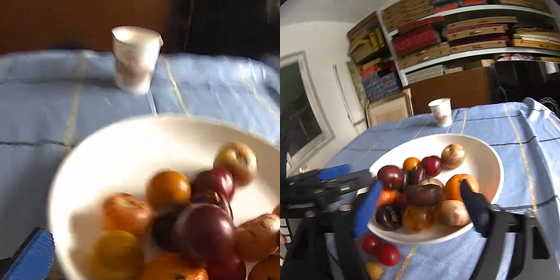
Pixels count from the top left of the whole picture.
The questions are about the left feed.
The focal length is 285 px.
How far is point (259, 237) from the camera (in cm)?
18.6
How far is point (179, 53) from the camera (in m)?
1.217
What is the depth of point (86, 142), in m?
0.249
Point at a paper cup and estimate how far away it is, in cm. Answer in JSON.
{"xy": [134, 59], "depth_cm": 38.8}
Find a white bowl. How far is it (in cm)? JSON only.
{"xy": [81, 164], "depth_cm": 23.6}
